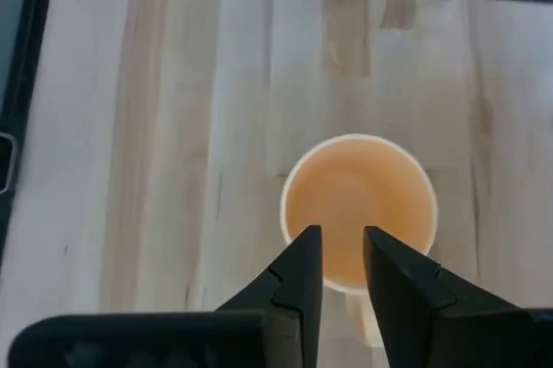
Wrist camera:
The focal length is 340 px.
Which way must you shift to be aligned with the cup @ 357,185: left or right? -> right
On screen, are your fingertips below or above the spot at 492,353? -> above
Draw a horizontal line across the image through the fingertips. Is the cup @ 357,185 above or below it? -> above
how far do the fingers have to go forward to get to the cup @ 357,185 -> ~6.0 in
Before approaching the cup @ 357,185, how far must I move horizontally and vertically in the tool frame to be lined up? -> right 0.8 in; down 1.6 in
